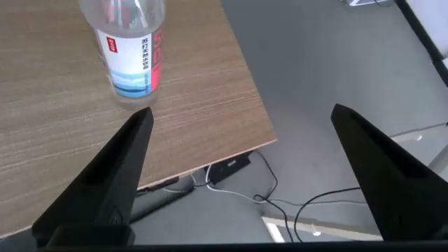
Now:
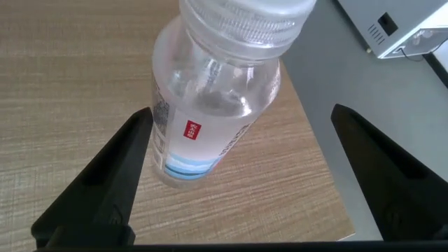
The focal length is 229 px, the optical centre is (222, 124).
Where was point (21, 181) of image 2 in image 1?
[9, 111]
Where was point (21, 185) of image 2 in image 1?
[9, 114]
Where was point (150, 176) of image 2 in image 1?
[111, 104]
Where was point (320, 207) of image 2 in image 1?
[250, 122]
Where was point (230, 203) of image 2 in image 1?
[177, 121]
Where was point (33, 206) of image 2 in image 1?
[23, 127]
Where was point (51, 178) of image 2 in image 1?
[32, 108]
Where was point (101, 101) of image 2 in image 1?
[63, 48]
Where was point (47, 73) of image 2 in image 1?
[11, 26]
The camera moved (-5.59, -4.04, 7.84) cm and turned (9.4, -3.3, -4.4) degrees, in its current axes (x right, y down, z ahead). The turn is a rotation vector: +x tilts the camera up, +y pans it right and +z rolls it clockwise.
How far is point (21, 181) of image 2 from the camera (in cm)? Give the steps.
In image 1: (9, 111)
Lens distortion: small
Corrected for the turn = (9, 111) rotated by (-9.4, 3.3, 4.4) degrees = (33, 133)
Shift in y = 133 - 181 = -48 px
Pixels from centre = 133 - 124 = 9 px
Depth = (focal length * move down - pixels from centre * move ahead) / shift = (229 * (-4.04) - 9 * 7.84) / (-48) = (-925.16 - 70.56) / (-48) = -995.72 / (-48) = 20.7 cm
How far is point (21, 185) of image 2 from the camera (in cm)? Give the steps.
In image 1: (9, 114)
Lens distortion: small
Corrected for the turn = (9, 114) rotated by (-9.4, 3.3, 4.4) degrees = (32, 136)
Shift in y = 136 - 185 = -49 px
Pixels from centre = 136 - 124 = 12 px
Depth = (focal length * move down - pixels from centre * move ahead) / shift = (229 * (-4.04) - 12 * 7.84) / (-49) = (-925.16 - 94.08) / (-49) = -1019.24 / (-49) = 20.8 cm
